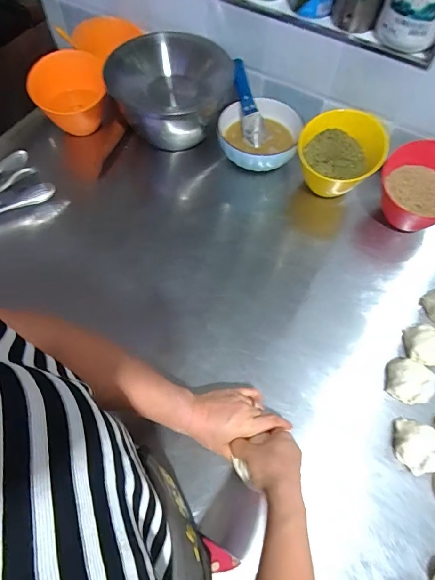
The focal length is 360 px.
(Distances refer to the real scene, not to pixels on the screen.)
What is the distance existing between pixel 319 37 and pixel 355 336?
0.60 meters

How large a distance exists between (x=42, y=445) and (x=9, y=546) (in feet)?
0.17

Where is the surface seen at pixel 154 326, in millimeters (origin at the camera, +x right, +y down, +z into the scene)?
(-109, 63, 621)

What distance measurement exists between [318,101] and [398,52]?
178 mm

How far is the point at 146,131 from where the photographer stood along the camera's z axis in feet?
2.51

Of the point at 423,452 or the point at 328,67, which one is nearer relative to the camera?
the point at 423,452

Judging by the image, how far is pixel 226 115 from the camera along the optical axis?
791 millimetres

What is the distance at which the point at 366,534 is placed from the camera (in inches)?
19.91

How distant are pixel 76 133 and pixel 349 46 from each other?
0.61m

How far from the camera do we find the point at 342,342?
2.064 feet

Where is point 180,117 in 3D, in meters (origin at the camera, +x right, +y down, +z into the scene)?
(-0.073, -0.341, 0.717)

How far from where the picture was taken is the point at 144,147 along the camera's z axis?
2.838 feet

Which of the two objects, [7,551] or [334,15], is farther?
[334,15]

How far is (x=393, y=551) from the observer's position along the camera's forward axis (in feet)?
1.62

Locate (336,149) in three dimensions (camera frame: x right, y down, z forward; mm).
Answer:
(249, -294, 756)

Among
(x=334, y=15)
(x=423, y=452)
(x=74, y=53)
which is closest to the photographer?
(x=423, y=452)

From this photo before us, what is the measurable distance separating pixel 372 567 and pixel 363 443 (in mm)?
155

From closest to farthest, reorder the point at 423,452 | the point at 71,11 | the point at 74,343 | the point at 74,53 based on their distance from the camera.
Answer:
1. the point at 74,343
2. the point at 423,452
3. the point at 74,53
4. the point at 71,11

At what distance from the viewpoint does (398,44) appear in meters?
0.64

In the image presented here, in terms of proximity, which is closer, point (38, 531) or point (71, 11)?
point (38, 531)

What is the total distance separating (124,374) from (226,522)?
40.1cm

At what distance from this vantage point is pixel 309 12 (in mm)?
708

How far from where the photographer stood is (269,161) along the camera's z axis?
0.73 m
